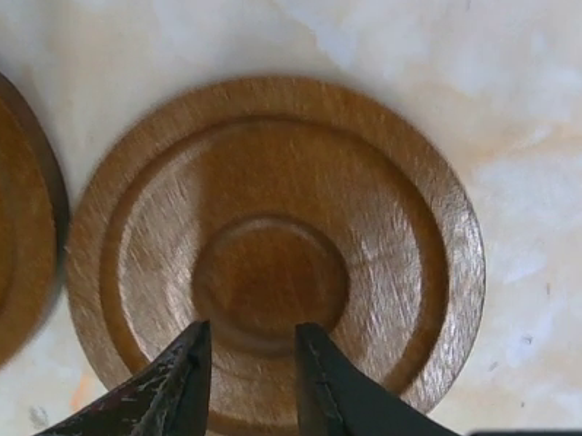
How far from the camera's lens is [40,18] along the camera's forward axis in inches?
5.66

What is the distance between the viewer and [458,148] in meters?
0.150

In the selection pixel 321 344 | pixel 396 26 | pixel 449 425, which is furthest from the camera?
pixel 449 425

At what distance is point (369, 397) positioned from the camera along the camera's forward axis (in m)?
0.089

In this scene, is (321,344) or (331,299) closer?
(321,344)

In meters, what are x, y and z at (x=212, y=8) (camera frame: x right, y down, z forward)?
(-0.019, -0.052, 0.143)

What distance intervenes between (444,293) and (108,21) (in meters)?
0.111

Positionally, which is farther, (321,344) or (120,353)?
(120,353)

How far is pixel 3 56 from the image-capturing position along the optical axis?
0.146 metres

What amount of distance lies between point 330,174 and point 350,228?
1.5 centimetres

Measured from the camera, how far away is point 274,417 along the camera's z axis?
0.159 meters

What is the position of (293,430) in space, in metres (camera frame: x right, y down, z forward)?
(0.001, 0.061, 0.160)

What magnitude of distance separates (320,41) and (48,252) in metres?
0.089

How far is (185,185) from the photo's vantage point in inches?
5.73

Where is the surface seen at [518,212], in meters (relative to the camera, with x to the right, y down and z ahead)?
(0.060, -0.001, 0.153)

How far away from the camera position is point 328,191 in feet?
0.475

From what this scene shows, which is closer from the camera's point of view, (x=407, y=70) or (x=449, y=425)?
(x=407, y=70)

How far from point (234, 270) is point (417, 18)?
78mm

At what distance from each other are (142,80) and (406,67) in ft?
0.219

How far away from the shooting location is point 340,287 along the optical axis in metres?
0.152

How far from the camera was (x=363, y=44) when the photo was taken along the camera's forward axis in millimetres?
144

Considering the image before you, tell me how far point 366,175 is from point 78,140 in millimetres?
77

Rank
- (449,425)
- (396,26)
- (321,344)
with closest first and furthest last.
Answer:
(321,344), (396,26), (449,425)
